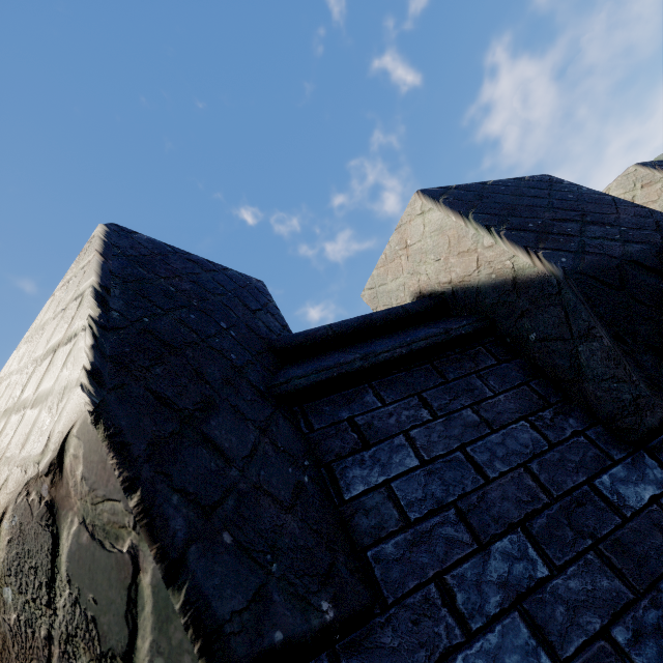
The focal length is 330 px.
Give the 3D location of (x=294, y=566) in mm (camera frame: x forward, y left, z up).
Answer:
(863, 96, -611)

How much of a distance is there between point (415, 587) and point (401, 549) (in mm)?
106

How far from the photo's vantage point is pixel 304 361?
70.9 inches

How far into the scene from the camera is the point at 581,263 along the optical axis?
1.55 meters

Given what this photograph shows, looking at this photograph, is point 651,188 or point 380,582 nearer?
point 380,582

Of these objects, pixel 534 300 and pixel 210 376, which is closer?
pixel 210 376

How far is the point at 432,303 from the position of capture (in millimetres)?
2189

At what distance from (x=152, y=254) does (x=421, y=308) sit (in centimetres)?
157

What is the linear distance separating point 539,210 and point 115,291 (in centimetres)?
232

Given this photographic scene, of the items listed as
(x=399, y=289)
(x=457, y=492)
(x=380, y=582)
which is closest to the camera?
(x=380, y=582)

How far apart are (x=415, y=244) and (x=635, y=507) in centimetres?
179

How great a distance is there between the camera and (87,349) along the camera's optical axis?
3.14ft

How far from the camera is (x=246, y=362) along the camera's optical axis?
4.93 feet

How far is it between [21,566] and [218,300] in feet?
4.03

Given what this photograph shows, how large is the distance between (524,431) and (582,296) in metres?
0.65

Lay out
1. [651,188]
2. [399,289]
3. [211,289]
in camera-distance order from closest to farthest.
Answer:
1. [211,289]
2. [399,289]
3. [651,188]

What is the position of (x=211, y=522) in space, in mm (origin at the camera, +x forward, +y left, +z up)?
(787, 284, -454)

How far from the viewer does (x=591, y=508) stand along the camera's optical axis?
1225mm

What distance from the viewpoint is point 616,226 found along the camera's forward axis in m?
1.92

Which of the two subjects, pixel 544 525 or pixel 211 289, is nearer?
pixel 544 525

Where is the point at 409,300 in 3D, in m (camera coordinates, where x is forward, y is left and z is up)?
(2.61, -0.62, 0.24)

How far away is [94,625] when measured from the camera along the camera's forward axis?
725 millimetres

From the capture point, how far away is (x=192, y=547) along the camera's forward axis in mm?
710
